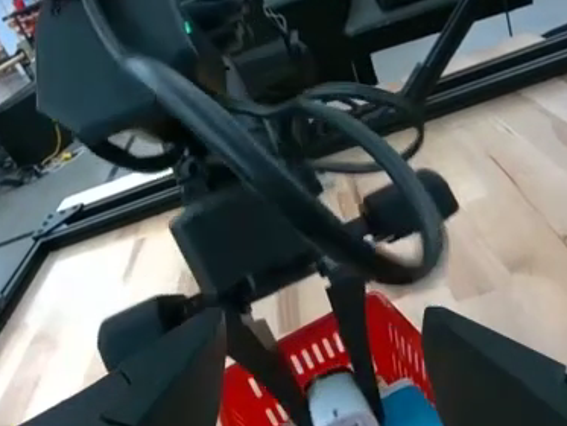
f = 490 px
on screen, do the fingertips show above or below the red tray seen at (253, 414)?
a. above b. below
a.
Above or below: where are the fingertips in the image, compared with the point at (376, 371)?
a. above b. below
a.
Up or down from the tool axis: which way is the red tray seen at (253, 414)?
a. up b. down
b.
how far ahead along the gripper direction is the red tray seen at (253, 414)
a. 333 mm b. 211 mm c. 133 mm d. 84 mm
c.
